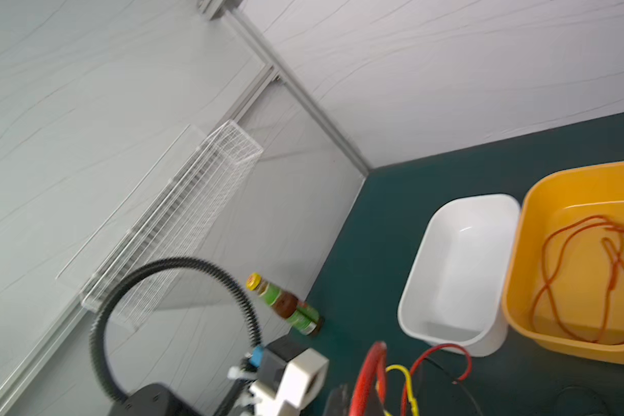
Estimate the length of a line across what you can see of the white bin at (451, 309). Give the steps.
Actual span: about 23.1 cm
Opposite edges: (450, 342), (465, 198)
Apparent span = sqrt((465 - 450)^2 + (342 - 198)^2) = 145 px
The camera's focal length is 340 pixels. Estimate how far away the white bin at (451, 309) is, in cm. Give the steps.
Depth = focal length * actual span / apparent span = 340 * 23.1 / 145 = 54.2 cm
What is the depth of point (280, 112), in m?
0.911
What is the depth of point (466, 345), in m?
0.448
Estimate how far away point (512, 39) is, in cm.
59.1
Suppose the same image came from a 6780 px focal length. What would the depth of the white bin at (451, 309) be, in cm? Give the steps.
Depth = focal length * actual span / apparent span = 6780 * 23.1 / 145 = 1080.1 cm
